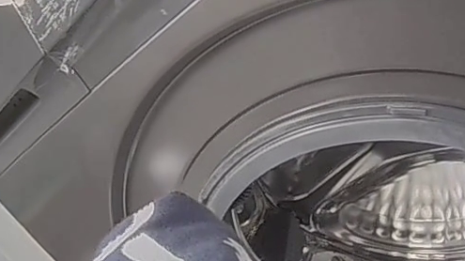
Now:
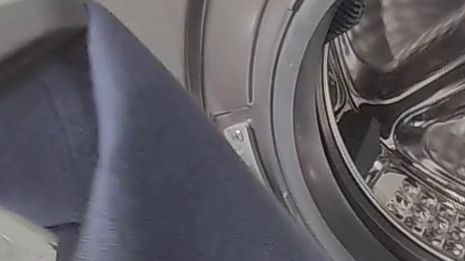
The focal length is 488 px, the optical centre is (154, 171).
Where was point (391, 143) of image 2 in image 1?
[312, 228]
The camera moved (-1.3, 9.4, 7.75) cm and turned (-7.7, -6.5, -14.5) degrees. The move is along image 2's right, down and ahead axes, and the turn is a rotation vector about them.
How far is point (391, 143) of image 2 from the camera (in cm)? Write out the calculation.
Match in image 1: (312, 228)
Lens distortion: too large to triangulate
Estimated depth ≈ 59.7 cm
